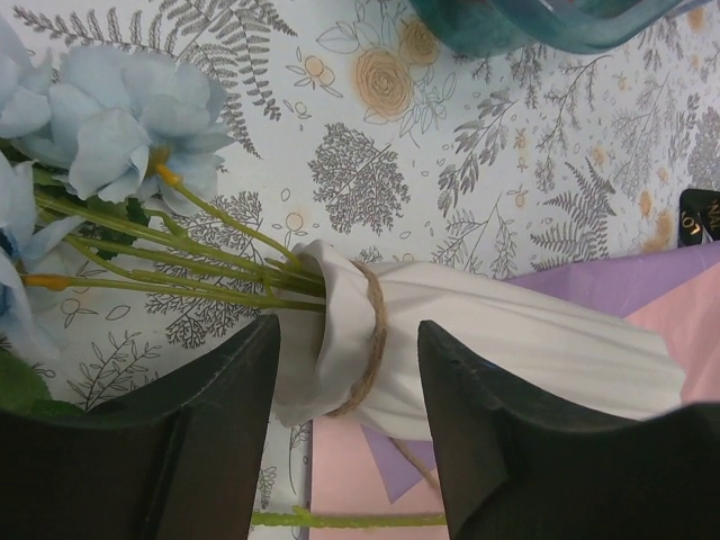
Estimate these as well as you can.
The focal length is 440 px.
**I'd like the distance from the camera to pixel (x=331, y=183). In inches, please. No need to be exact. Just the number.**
9

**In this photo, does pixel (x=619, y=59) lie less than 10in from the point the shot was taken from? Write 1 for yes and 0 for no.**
0

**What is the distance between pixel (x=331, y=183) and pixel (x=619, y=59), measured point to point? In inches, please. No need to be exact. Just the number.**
12

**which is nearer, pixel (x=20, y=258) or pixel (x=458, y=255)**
pixel (x=20, y=258)

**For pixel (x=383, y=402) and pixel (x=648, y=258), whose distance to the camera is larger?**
pixel (x=648, y=258)

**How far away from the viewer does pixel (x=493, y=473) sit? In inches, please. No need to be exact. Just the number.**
3

